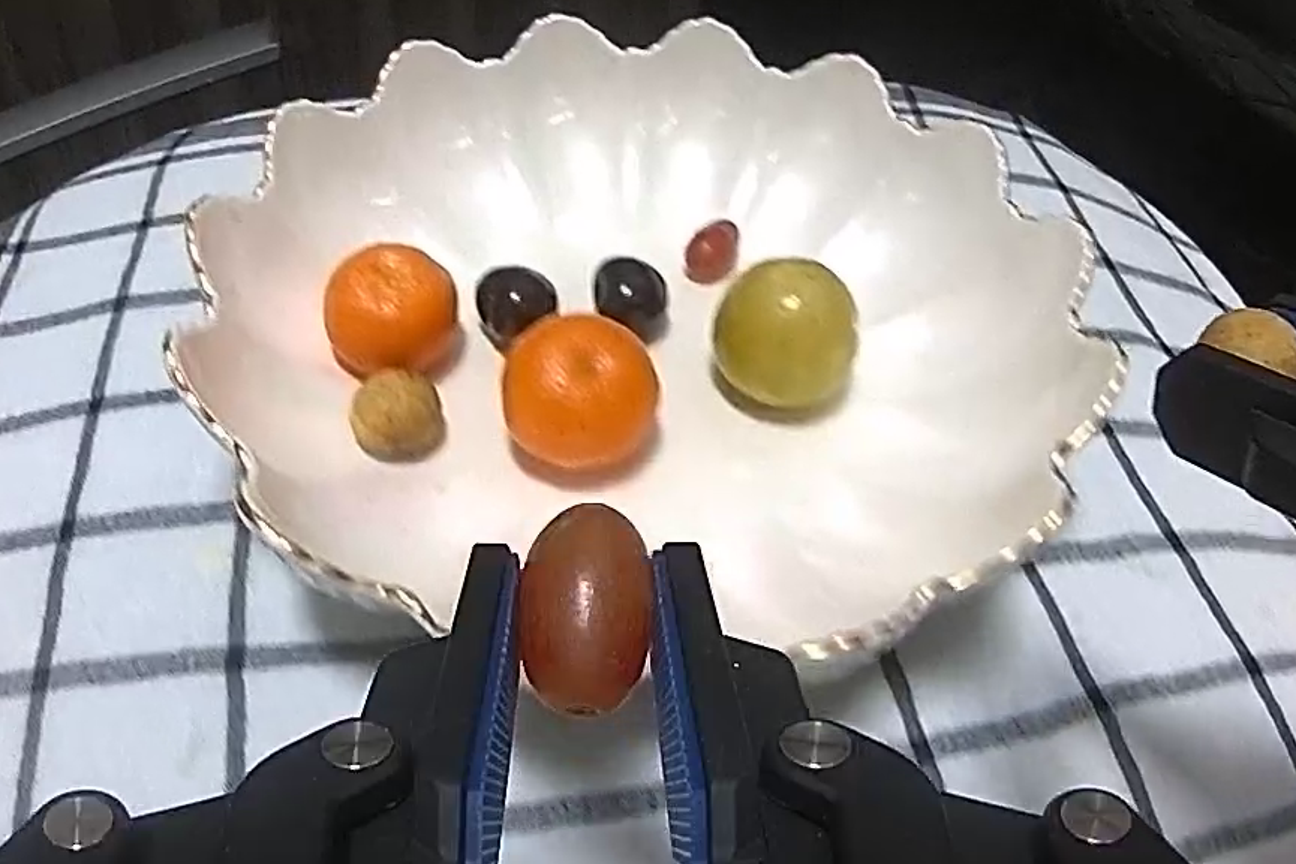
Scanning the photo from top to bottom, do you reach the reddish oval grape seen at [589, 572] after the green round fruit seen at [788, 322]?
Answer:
Yes.
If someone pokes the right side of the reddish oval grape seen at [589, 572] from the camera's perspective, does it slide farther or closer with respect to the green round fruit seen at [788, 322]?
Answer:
Farther.
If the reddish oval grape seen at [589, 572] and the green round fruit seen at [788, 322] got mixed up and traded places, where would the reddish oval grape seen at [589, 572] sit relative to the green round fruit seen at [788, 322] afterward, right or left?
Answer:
Right.
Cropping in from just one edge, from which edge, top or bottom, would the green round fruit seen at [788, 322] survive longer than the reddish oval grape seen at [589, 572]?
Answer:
Bottom.
